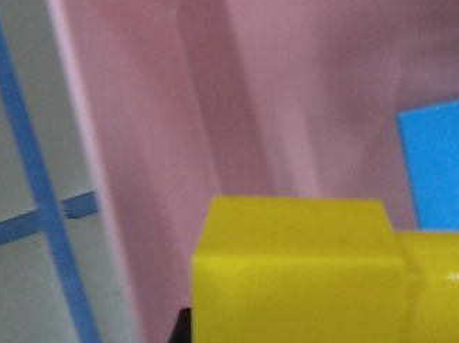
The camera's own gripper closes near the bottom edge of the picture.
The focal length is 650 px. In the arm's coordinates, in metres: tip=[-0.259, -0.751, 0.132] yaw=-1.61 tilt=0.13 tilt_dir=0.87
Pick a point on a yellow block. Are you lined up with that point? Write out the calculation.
Yellow block: at (319, 304)
Where the gripper would land: (343, 332)
Offset right in the picture ≈ -0.005 m
Offset up in the picture ≈ 0.018 m
Picture right, in the arm's axes = (cos(yaw), sin(yaw)) = (cos(-1.61), sin(-1.61)) = (-0.039, -0.999)
Picture up, in the arm's axes = (-sin(yaw), cos(yaw)) = (0.999, -0.039)
Move = offset right · picture right + offset up · picture up = -0.005 · (-0.039, -0.999) + 0.018 · (0.999, -0.039) = (0.018, 0.004) m
Goal = tip + move = (-0.259, -0.751) + (0.018, 0.004) = (-0.241, -0.747) m
Distance to move = √(0.018² + 0.004²) = 0.018 m
Lined up (within 0.02 m)? 0.018 < 0.02, so yes
